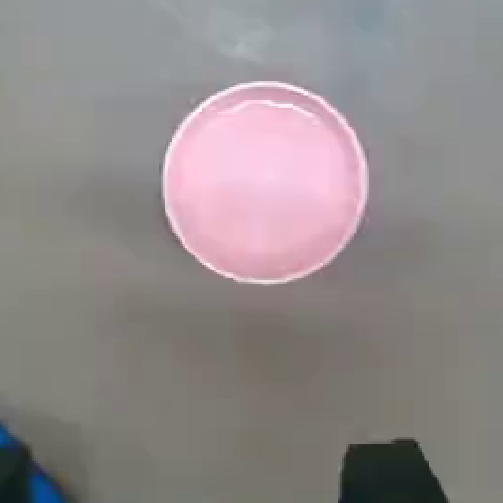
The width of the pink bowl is 13.6 cm.
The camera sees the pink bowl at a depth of 51.3 cm.
